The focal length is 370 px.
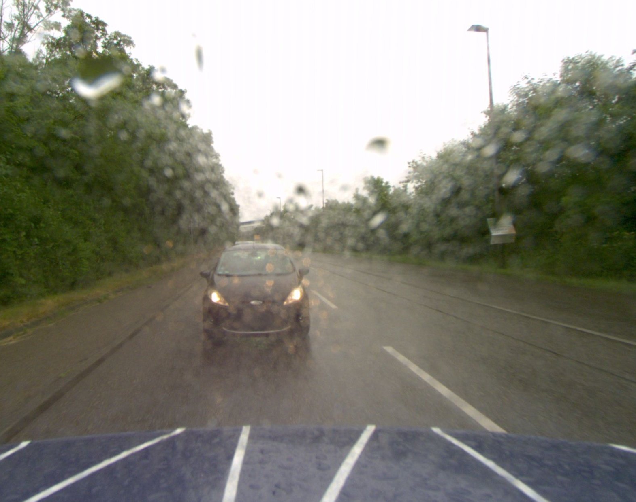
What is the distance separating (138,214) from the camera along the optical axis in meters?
22.0

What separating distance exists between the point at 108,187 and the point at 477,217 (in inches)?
737

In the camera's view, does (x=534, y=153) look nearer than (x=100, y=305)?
No

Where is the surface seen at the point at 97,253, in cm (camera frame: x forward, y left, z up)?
(1100, 729, -11)

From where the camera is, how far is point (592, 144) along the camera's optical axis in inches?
486

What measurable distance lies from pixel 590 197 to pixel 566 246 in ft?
5.50

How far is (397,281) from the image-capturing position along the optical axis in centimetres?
1428

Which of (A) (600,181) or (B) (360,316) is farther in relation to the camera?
(A) (600,181)

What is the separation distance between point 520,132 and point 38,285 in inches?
802

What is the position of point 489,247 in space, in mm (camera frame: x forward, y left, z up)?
(19006, -7597, 189)

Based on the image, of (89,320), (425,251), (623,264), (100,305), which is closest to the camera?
(89,320)

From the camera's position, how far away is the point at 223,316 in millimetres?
5213

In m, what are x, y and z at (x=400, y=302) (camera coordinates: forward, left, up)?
(9.73, -1.89, -1.26)

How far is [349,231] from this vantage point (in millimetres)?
41574

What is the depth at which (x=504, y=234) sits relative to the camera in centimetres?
1622

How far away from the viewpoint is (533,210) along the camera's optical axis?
19.7 meters

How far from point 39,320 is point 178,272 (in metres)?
12.1

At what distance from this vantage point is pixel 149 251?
1741 cm

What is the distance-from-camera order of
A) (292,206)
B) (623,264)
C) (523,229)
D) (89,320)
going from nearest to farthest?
(89,320) → (623,264) → (523,229) → (292,206)

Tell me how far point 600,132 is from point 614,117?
1.43ft

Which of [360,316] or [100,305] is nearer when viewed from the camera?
[360,316]

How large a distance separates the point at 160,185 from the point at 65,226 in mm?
13046

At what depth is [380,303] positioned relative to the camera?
9545 millimetres
